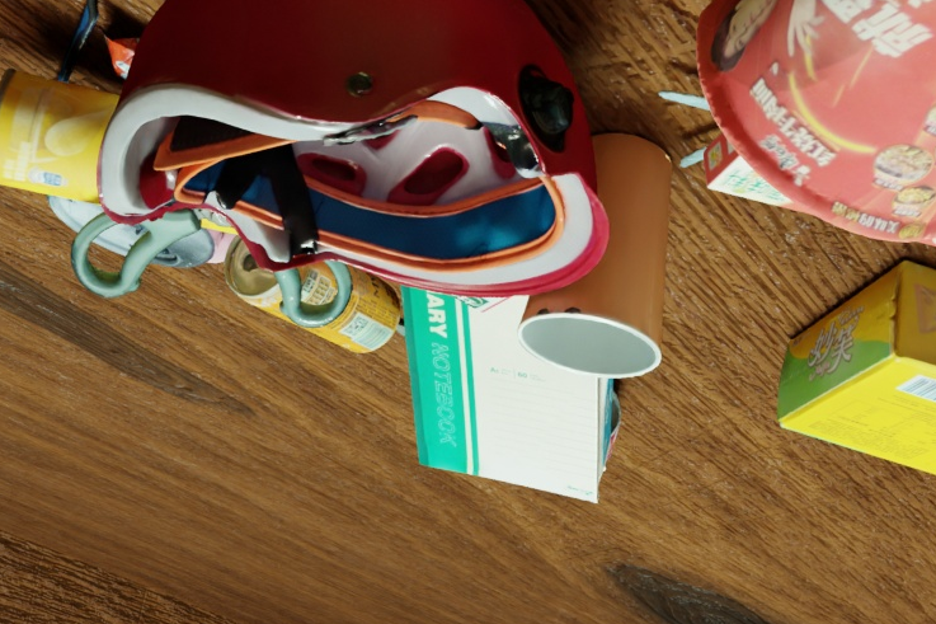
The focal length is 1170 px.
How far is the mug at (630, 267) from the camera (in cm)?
65.3
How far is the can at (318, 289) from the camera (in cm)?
81.6
